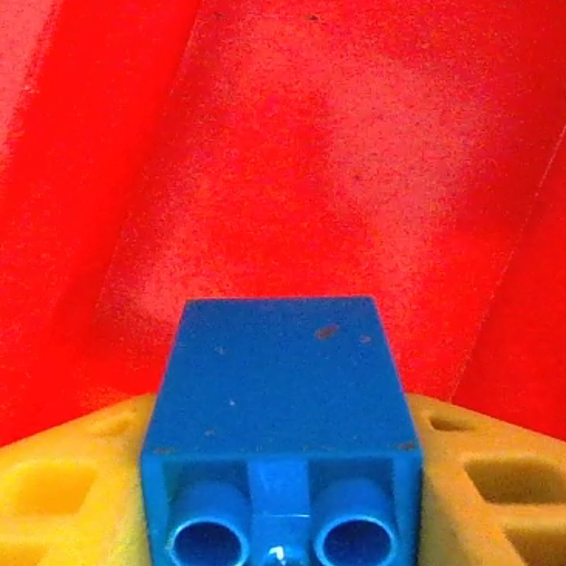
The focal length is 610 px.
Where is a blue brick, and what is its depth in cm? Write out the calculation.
Pixel: (283, 456)
Edge pixels: (147, 433), (415, 433)
Size in pixels = 415 - 147 = 268 px
Actual size ≈ 3.1 cm
Distance from the camera = focal length * actual size / size in pixels = 610 * 3.1 / 268 = 7.1 cm
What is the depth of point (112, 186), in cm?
13.8
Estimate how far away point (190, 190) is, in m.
0.157
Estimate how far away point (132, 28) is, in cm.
11.1
